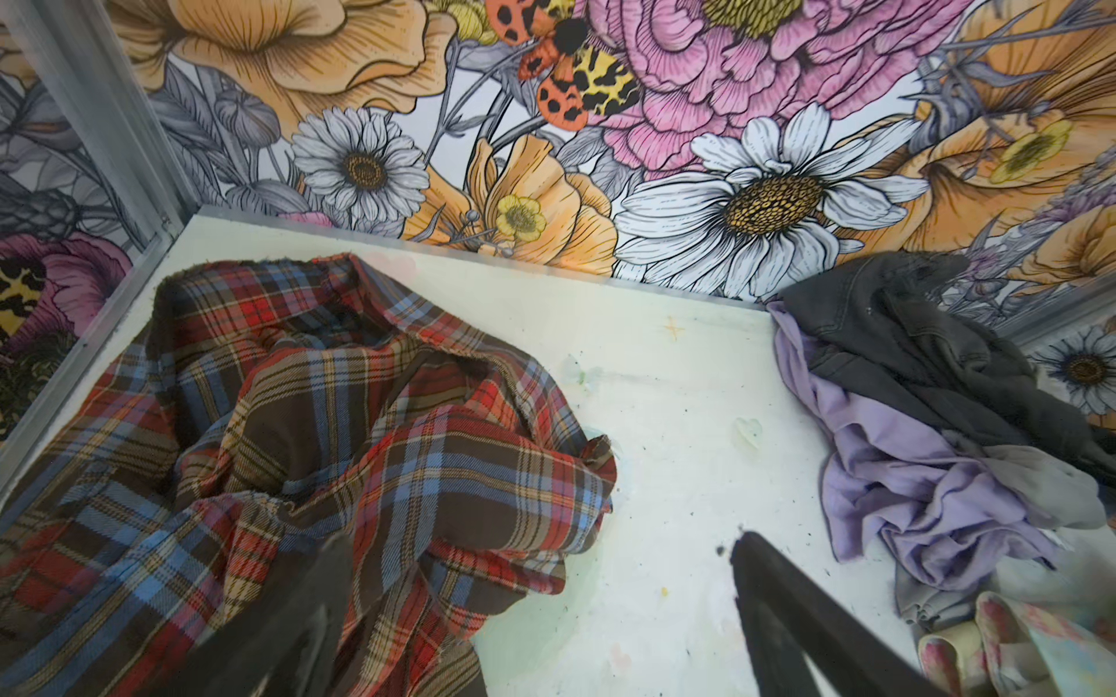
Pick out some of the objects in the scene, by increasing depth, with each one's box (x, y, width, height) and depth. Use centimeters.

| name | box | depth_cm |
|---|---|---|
| plaid flannel shirt | [0, 256, 616, 439] | 20.8 |
| purple cloth | [767, 302, 290, 289] | 35.0 |
| gray cloth | [895, 563, 90, 69] | 35.1 |
| floral fabric | [107, 0, 1009, 325] | 39.7 |
| gray cloth | [781, 252, 335, 234] | 46.3 |

